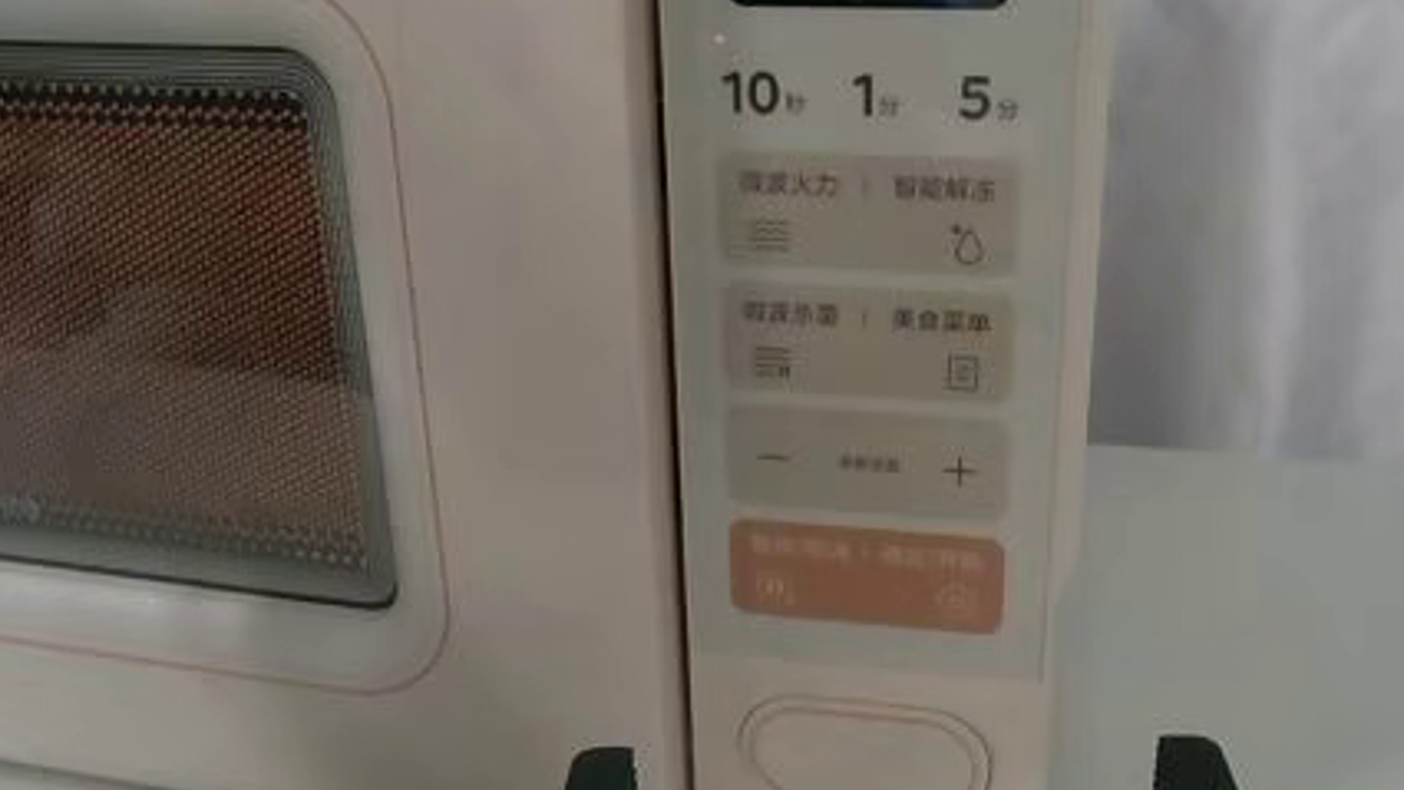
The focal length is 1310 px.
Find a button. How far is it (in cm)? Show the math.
Position in the image: (824, 751)
Edges: (740, 740), (989, 769)
Span in pixels = √((989 − 740)² + (769 − 740)²) = 251 px
Real span ≈ 5.7 cm
Depth = focal length × real span ÷ span in pixels = 1310 × 5.7 ÷ 251 = 29.7 cm
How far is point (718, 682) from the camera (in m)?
0.29
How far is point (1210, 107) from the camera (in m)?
0.58
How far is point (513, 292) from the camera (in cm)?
27.1
